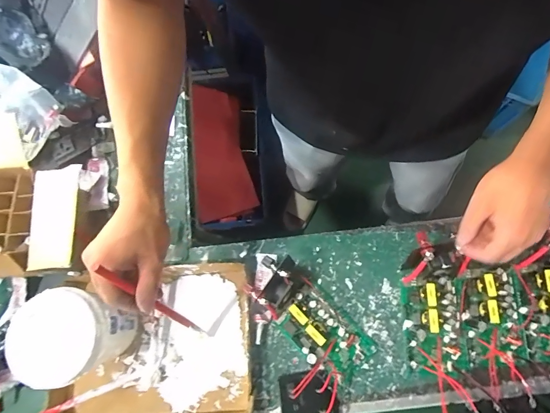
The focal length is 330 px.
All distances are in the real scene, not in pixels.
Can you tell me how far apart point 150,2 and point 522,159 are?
0.405 m

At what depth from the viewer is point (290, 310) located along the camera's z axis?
1.725 feet

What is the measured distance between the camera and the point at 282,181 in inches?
46.51

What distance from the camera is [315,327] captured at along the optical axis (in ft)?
1.667

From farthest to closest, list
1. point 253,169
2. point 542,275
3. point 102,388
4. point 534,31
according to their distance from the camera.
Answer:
point 253,169 → point 102,388 → point 542,275 → point 534,31

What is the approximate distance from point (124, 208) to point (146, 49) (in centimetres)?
17.1

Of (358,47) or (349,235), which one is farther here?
(349,235)

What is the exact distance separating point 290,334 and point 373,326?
0.137 m

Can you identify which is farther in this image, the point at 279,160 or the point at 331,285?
the point at 279,160

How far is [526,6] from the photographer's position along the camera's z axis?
26.7cm

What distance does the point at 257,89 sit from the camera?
112.2 centimetres

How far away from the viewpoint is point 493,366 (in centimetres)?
47.5

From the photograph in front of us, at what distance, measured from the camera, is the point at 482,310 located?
484 millimetres

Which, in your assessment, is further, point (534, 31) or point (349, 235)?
point (349, 235)

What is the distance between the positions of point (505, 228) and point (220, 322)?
17.36 inches

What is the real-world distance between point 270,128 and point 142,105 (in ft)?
2.530

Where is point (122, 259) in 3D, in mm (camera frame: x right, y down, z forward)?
(-160, 57, 372)

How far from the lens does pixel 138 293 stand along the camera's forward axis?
1.266 feet

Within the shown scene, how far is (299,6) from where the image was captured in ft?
1.006

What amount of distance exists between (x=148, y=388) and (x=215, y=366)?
107mm

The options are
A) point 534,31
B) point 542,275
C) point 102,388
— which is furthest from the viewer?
point 102,388

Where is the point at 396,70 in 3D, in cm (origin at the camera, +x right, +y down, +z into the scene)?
(13.0, -14.4, 33.7)

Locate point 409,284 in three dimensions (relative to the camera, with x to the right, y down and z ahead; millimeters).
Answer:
(227, 131, 529)
